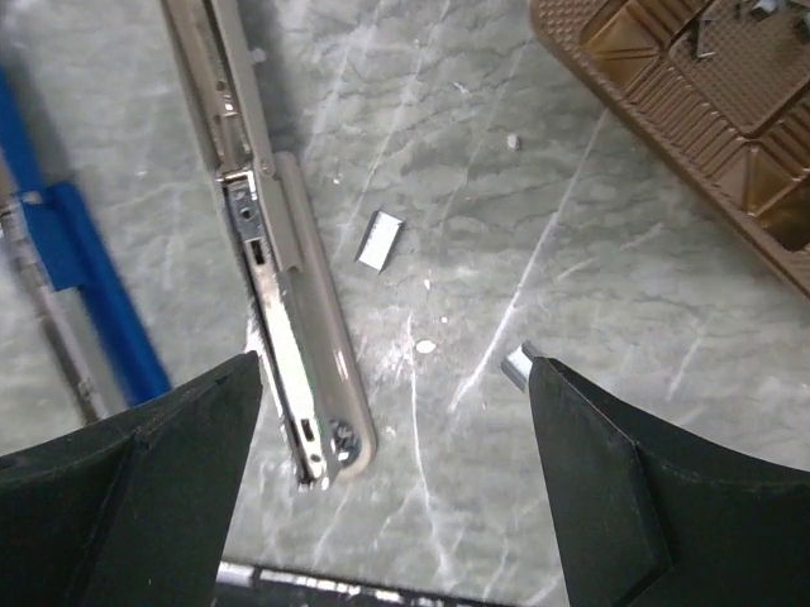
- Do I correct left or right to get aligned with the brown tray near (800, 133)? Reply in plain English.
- Compared with the jaws, the brown tray is off to the right.
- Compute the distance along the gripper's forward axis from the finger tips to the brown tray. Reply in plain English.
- In the gripper's forward direction, the gap from the tips to the brown tray measures 8.9 centimetres.
